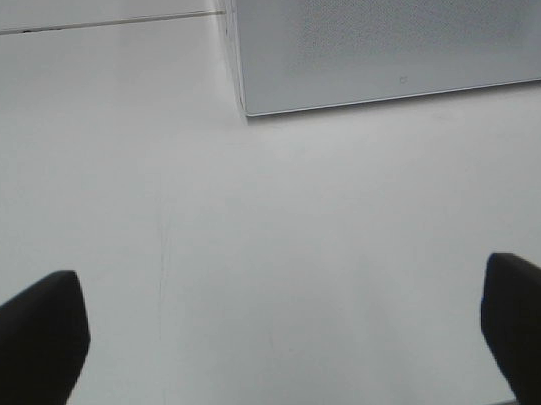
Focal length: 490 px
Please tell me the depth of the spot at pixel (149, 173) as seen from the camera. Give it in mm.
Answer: 498 millimetres
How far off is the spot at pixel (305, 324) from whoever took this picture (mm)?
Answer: 388 millimetres
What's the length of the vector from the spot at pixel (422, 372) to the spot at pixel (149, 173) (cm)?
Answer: 30.8 centimetres
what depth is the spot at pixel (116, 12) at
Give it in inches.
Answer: 27.3 inches
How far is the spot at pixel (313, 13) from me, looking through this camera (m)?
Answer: 0.433 metres
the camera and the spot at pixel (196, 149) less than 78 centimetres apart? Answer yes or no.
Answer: yes
